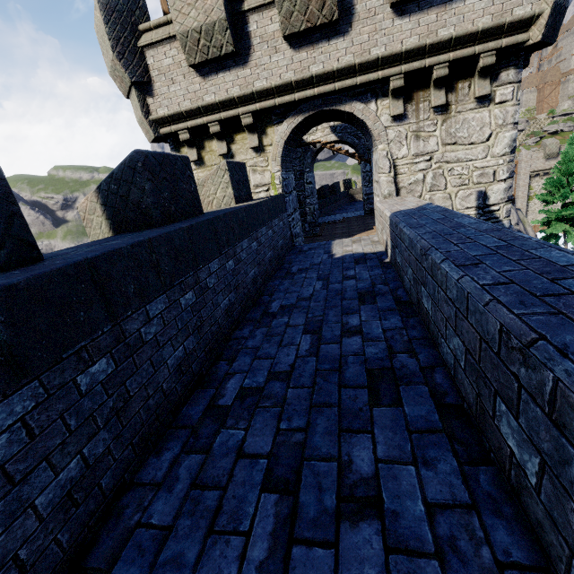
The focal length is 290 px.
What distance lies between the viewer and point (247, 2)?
699 cm

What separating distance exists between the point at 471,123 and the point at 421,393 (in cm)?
800

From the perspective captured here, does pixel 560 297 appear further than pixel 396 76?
No

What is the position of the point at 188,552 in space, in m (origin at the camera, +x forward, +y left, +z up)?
(1.71, 0.58, -1.58)

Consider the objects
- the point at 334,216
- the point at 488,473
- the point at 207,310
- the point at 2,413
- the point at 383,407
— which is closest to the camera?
the point at 2,413

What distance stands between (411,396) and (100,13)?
10.8 m

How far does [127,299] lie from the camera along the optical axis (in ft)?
7.91

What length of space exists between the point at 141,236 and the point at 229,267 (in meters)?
1.62

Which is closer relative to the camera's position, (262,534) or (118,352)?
(262,534)

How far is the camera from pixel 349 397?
2.66m

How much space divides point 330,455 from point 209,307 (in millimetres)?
2297

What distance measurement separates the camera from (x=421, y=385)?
263cm

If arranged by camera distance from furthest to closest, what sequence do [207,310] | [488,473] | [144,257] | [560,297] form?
[207,310] → [144,257] → [488,473] → [560,297]

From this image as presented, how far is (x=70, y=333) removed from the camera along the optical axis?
6.26ft

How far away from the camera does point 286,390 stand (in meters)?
2.94

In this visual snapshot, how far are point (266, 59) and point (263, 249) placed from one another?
5156 millimetres

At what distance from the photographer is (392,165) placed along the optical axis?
8.00 metres

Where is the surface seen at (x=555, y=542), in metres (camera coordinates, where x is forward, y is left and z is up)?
(1.31, -1.22, -1.16)

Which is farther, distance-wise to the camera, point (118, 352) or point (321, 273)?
point (321, 273)

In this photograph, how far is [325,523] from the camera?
1728 mm

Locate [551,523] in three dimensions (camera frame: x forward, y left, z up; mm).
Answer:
(1327, -1221, -1093)

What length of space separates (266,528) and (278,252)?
6.19 m

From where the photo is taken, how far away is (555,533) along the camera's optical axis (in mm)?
1301
